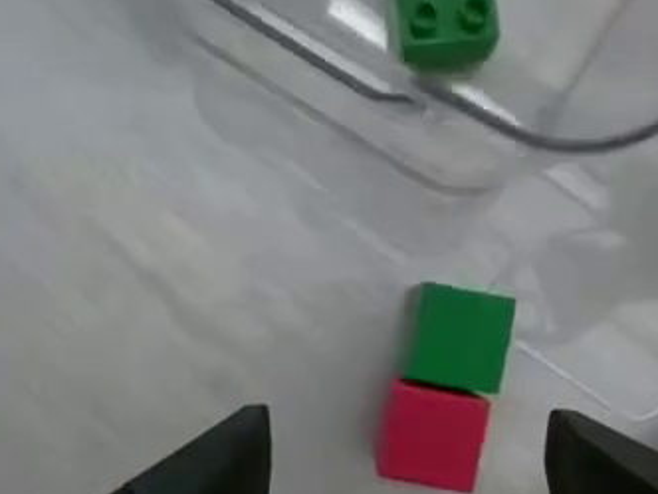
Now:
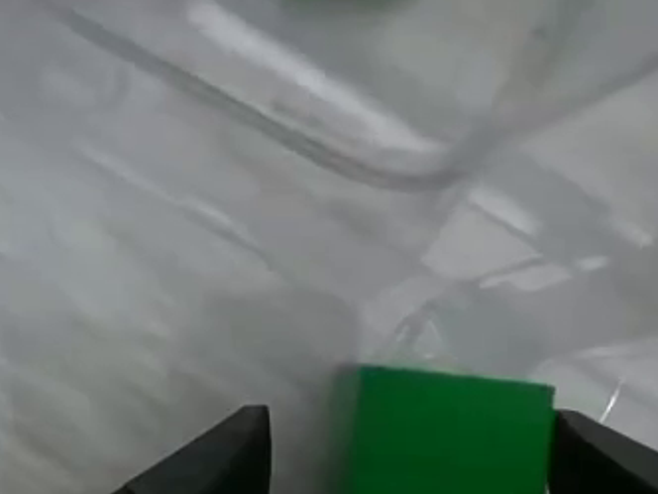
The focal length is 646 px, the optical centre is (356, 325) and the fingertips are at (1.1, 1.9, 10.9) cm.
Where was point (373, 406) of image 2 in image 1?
[429, 303]
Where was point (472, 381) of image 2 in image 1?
[479, 294]
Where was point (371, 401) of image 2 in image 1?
[428, 300]
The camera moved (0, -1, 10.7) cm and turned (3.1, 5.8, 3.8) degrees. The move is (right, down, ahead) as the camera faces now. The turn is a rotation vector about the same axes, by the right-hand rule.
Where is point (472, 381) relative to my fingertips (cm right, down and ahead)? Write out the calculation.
Match in image 1: (479, 294)
Lens distortion: small
Without the rotation = (479, 294) rotated by (-3.1, -5.8, -3.8) degrees = (411, 323)
Disparity in x = 411 - 472 = -61 px
Pixels from centre = 411 - 356 = 55 px
Depth = (focal length * move right - pixels from centre * move ahead) / disparity = (646 * 0 - 55 * 10.7) / (-61) = (0 - 588.5) / (-61) = -588.5 / (-61) = 9.6 cm
Right of the camera = (x - centre x) * depth / focal length = (472 - 356) * 9.6 / 646 = 1.7 cm
Down from the camera = (y - centre y) * depth / focal length = (381 - 325) * 9.6 / 646 = 0.8 cm
From the fingertips = (right, down, depth) - fingertips = (1.7, 0.8, 9.6) - (1.1, 1.9, 10.9) = (0.6, -1.1, -1.3) cm
Between the fingers? maybe
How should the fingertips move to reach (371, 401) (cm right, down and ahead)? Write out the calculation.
Match in image 1: (428, 300)
Lens distortion: small
Without the rotation = (428, 300) rotated by (-3.1, -5.8, -3.8) degrees = (362, 332)
Disparity in y = 332 - 401 = -69 px
Pixels from centre = 332 - 325 = 7 px
Depth = (focal length * move down - pixels from centre * move ahead) / disparity = (646 * (-1) - 7 * 10.7) / (-69) = (-646 - 74.9) / (-69) = -720.9 / (-69) = 10.4 cm
Right of the camera = (x - centre x) * depth / focal length = (371 - 356) * 10.4 / 646 = 0.2 cm
Down from the camera = (y - centre y) * depth / focal length = (401 - 325) * 10.4 / 646 = 1.2 cm
From the fingertips = (right, down, depth) - fingertips = (0.2, 1.2, 10.4) - (1.1, 1.9, 10.9) = (-0.9, -0.7, -0.5) cm
Between the fingers? yes
